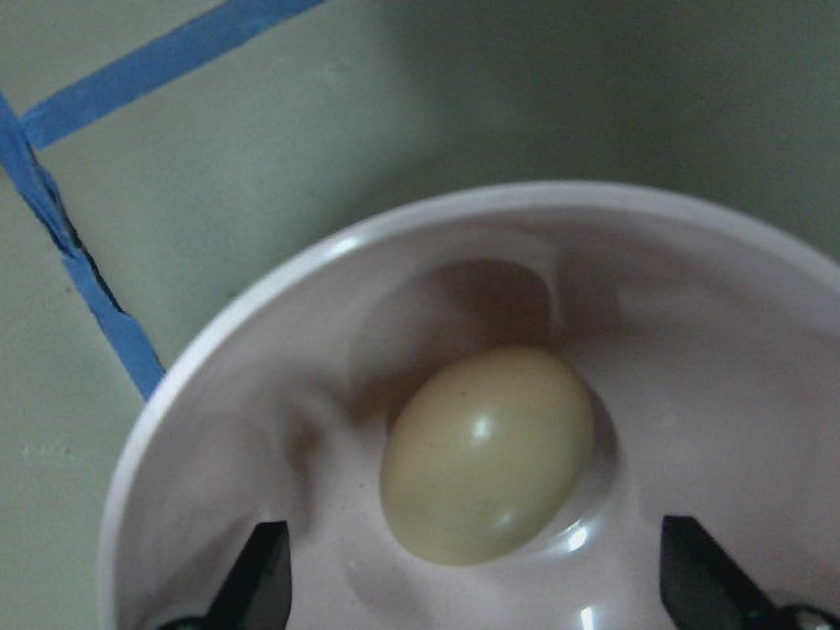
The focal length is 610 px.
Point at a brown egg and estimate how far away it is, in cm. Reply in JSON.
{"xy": [486, 452], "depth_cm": 13.1}
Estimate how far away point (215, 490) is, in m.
0.149
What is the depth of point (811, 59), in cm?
14.8
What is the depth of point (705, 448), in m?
0.149
